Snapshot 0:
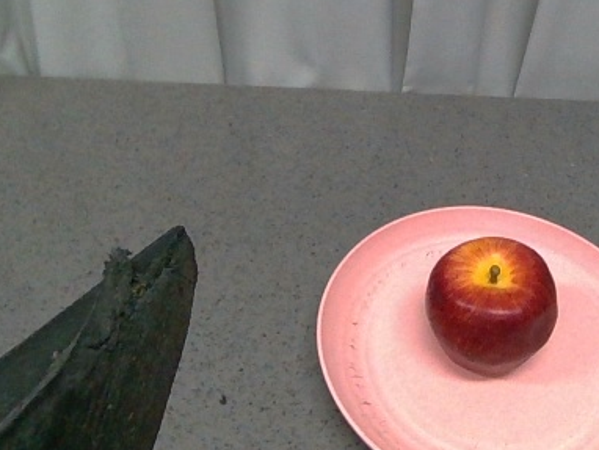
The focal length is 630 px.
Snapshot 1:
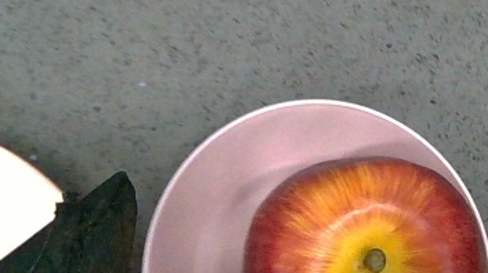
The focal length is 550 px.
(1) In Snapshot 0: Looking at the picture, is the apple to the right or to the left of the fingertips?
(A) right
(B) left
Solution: (A) right
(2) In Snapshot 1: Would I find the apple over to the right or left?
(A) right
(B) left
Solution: (A) right
